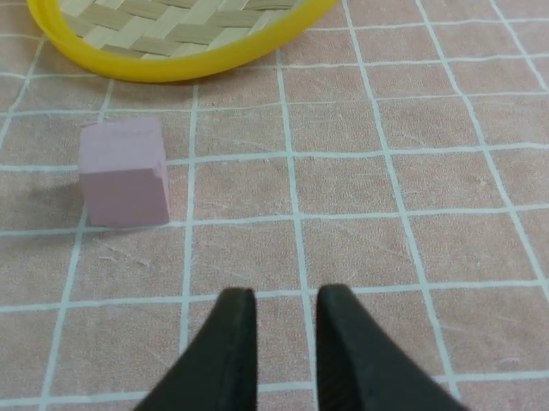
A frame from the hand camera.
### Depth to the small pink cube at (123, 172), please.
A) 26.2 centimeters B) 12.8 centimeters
A

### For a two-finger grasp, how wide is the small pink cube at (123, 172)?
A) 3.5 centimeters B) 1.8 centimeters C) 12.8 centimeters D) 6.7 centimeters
A

